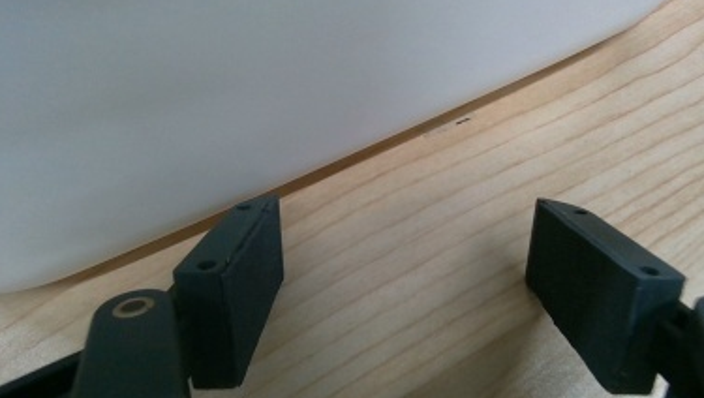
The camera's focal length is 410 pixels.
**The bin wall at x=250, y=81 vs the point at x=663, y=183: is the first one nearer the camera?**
Yes.

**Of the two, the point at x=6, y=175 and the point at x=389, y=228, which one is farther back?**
point at x=389, y=228

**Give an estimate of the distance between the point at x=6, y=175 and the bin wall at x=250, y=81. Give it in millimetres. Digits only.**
45

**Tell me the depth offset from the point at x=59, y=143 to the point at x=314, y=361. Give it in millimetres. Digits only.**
24

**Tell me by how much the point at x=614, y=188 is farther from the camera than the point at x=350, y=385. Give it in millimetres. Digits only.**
25

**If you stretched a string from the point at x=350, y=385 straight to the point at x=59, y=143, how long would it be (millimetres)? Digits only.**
76

